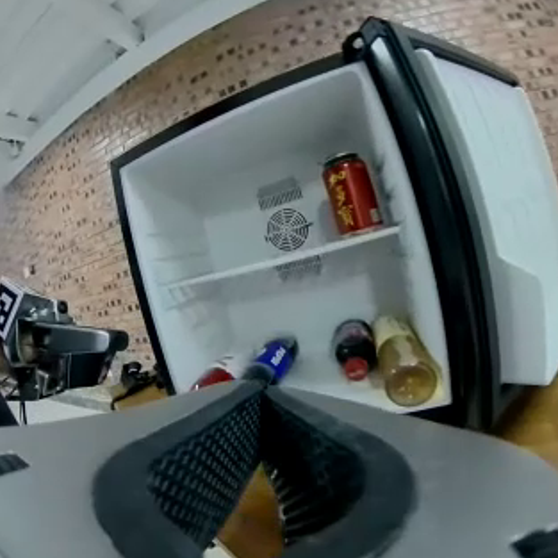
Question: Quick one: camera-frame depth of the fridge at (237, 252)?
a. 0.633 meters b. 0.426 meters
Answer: a.

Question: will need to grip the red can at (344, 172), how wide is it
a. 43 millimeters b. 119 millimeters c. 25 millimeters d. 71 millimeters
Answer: d.

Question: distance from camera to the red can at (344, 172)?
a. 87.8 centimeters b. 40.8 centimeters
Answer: b.

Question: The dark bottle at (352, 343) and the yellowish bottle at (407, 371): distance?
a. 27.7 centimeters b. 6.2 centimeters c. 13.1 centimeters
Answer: c.

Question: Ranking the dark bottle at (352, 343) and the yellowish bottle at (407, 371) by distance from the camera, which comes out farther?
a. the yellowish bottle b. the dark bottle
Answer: b.

